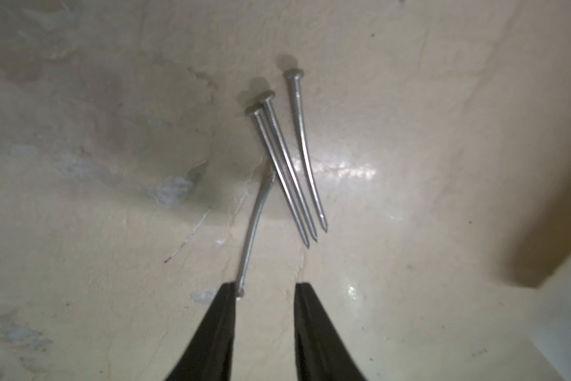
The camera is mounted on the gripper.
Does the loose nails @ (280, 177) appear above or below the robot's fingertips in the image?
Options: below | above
above
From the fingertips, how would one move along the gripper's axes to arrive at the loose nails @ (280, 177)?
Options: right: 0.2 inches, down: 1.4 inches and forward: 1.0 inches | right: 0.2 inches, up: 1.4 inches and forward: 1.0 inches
right: 0.2 inches, up: 1.4 inches and forward: 1.0 inches
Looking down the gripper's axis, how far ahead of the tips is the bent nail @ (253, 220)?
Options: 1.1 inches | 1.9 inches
1.1 inches
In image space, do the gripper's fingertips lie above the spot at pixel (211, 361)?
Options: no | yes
yes
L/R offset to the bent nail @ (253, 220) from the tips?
left: 0.3 inches
